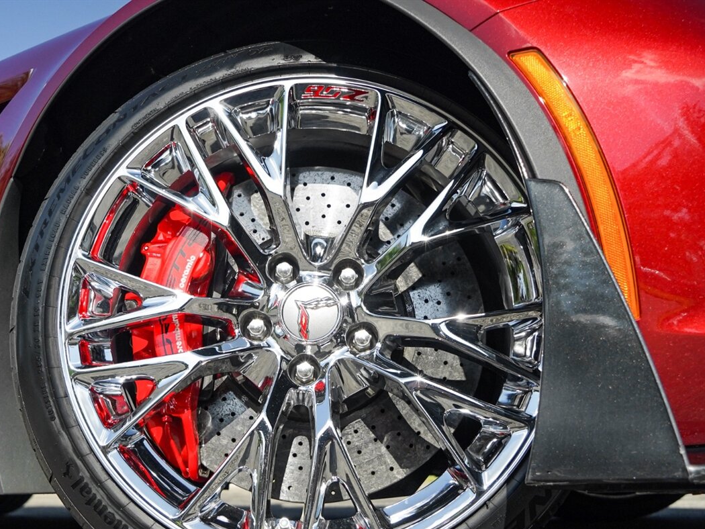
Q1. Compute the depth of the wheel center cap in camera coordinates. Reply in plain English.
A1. Estimated at 132 cm.

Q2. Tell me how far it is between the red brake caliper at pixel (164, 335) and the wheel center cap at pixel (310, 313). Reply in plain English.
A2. Straight line: 19 cm.

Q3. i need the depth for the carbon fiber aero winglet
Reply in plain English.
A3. That's 118 cm.

